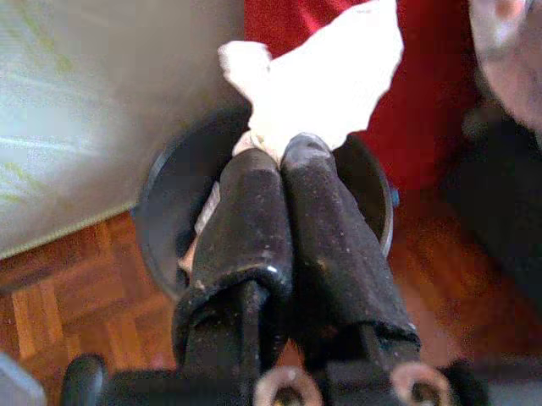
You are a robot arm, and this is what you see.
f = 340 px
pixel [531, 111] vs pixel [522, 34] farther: Pixel [531, 111]
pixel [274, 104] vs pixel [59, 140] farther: Pixel [59, 140]
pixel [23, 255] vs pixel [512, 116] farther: Pixel [23, 255]
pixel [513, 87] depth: 36.0 cm
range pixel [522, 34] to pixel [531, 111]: 9.6 cm
